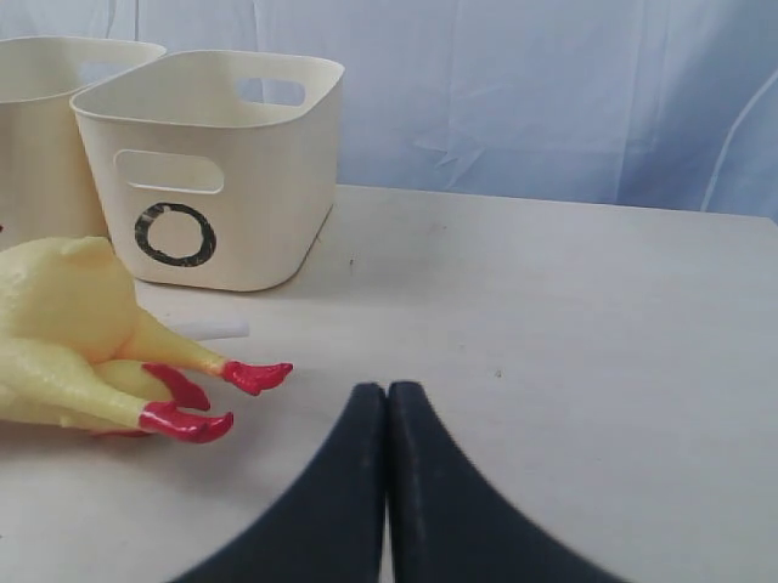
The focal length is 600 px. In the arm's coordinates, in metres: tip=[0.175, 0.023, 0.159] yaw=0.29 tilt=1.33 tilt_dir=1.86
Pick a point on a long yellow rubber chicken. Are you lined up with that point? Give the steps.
Long yellow rubber chicken: pixel (90, 363)
Where the gripper would land if it went straight down: below the picture
Error right in the picture ≈ -0.151 m
Error up in the picture ≈ 0.158 m
Picture right, in the arm's axes = (cos(yaw), sin(yaw)) = (cos(0.29), sin(0.29)) = (0.958, 0.286)
Picture up, in the arm's axes = (-sin(yaw), cos(yaw)) = (-0.286, 0.958)
Move = error right × picture right + error up × picture up = -0.151 × (0.958, 0.286) + 0.158 × (-0.286, 0.958) = (-0.190, 0.108) m
New position = tip + move = (0.175, 0.023) + (-0.190, 0.108) = (-0.015, 0.131) m
Distance to move = √((-0.190)² + 0.108²) = 0.219 m
Lined up (within 0.02 m)? 0.219 ≥ 0.02, so no
